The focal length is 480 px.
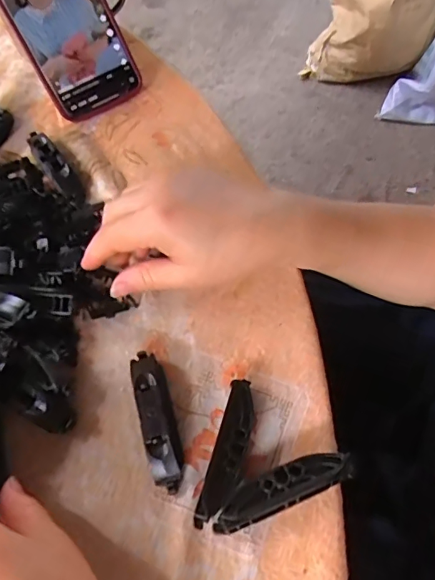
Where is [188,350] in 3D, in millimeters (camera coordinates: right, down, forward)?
(-19, 39, 313)

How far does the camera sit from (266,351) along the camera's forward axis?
0.310m

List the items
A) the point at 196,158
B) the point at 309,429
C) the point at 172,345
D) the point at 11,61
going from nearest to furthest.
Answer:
the point at 309,429 < the point at 172,345 < the point at 196,158 < the point at 11,61

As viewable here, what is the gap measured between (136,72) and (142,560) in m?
0.352

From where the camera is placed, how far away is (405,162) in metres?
1.223

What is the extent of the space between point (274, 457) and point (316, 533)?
44 millimetres

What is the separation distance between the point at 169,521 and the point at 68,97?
0.322m

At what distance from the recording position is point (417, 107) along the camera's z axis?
1209mm

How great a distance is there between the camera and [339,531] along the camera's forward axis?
26.2 cm

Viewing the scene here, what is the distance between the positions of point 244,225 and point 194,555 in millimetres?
182

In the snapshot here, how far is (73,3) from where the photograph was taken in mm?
364

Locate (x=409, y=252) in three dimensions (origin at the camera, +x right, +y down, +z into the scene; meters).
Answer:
(0.146, -0.028, 0.359)

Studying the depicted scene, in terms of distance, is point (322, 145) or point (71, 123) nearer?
point (71, 123)

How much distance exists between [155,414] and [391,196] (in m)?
1.118

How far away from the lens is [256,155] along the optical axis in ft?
4.160

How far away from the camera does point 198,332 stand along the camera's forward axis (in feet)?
1.040

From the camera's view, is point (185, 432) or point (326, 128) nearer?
point (185, 432)

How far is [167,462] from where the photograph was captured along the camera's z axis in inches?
10.86

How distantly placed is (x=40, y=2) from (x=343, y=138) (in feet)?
3.303

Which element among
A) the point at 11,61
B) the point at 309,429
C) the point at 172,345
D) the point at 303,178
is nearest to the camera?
the point at 309,429

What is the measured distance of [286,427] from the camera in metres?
0.289

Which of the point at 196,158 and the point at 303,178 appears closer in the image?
the point at 196,158

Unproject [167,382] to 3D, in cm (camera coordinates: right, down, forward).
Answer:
(-3.1, 5.8, 30.7)
